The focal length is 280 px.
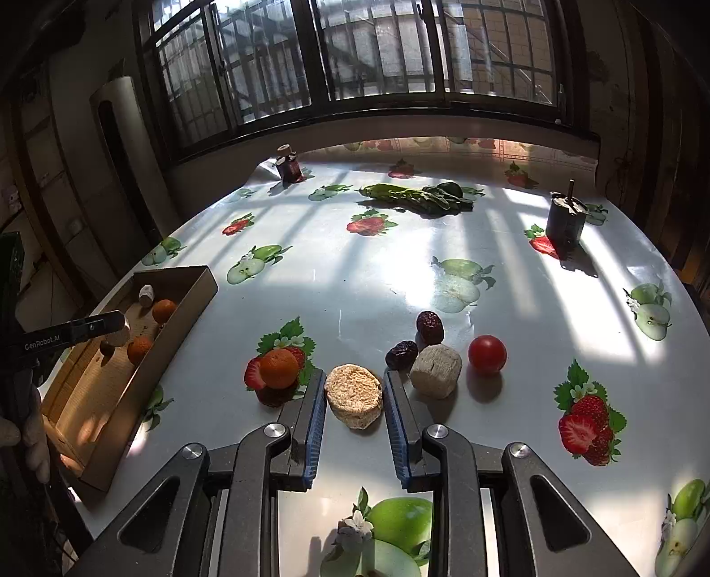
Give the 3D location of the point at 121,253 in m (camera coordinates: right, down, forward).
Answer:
(-1.748, -0.299, 1.503)

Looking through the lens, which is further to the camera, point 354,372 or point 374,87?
point 374,87

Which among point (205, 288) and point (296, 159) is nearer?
point (205, 288)

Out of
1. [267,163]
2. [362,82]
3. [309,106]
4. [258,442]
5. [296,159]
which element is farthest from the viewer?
[309,106]

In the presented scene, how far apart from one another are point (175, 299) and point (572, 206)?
57.6 cm

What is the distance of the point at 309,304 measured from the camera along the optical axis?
28.4 cm

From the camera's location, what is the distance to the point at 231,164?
1463mm

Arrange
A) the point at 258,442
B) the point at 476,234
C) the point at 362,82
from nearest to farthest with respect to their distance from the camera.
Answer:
the point at 258,442
the point at 476,234
the point at 362,82

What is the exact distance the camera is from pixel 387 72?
1053mm

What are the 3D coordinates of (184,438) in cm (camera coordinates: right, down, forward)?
(-14.6, 12.6, 17.7)

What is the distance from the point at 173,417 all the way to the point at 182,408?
1.4cm

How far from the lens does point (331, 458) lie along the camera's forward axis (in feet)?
0.526

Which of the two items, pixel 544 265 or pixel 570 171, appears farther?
pixel 570 171

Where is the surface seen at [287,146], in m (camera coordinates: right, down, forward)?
(-0.169, -0.364, 0.621)

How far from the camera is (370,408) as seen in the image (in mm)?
99

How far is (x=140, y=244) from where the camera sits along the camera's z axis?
5.416 feet

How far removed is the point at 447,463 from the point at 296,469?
4.0 cm

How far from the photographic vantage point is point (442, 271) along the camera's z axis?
0.293 metres

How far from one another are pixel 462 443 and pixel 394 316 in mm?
189

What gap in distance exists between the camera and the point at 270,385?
201 mm

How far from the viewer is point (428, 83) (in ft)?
3.359

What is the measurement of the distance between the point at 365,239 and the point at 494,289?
183 mm

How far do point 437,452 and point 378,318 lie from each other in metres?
0.190
